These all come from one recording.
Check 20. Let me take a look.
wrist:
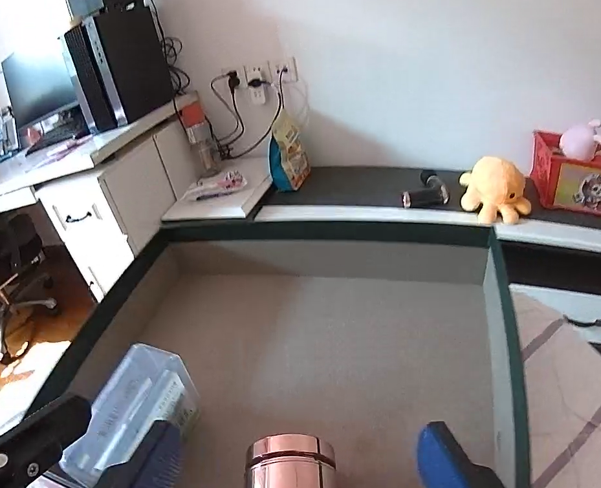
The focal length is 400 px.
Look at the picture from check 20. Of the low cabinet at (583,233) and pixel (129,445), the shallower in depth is pixel (129,445).
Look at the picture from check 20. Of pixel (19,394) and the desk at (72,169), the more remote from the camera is pixel (19,394).
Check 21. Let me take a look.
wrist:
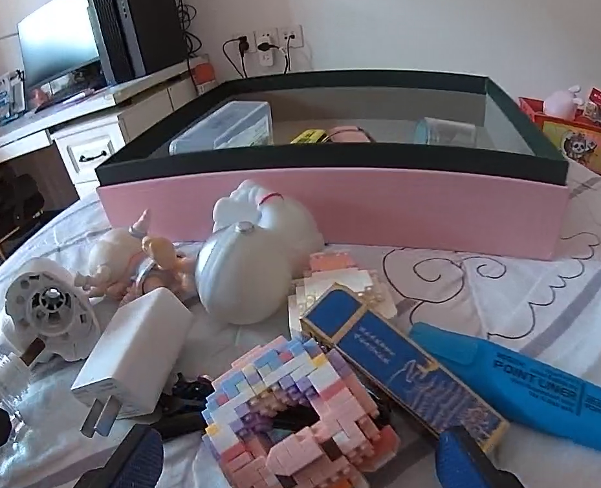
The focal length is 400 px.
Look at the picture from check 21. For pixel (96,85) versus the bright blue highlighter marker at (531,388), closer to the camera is the bright blue highlighter marker at (531,388).
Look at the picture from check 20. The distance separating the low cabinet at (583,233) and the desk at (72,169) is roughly 134 cm.
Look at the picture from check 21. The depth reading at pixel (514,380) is 12 cm.
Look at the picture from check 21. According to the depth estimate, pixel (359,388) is 11 cm from the camera.
